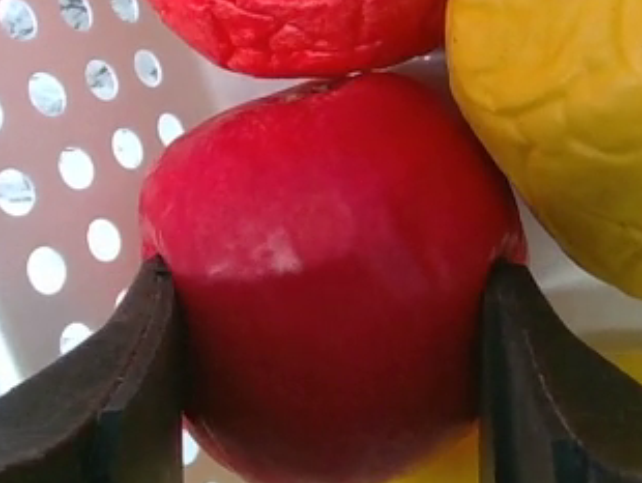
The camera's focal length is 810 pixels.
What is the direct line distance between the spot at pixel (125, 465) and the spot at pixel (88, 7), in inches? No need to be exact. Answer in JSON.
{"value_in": 4}
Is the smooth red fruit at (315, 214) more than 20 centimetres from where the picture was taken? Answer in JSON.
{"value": false}
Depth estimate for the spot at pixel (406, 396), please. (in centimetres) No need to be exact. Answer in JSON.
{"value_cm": 12}
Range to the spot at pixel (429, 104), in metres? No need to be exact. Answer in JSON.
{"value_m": 0.13}
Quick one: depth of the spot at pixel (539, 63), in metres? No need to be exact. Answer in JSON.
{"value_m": 0.10}
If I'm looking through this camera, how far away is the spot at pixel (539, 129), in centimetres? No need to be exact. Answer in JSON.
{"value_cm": 11}
